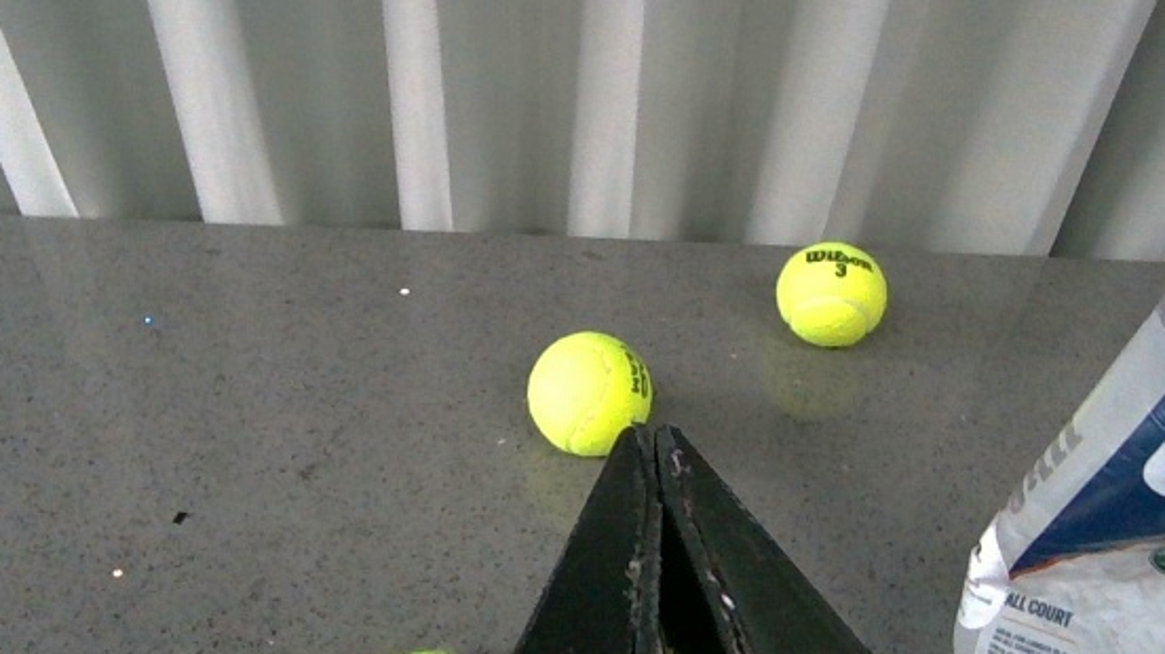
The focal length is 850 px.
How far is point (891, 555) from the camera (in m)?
0.426
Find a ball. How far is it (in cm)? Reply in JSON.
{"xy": [589, 387], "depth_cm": 43.9}
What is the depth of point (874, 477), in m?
0.470
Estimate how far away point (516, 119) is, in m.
0.628
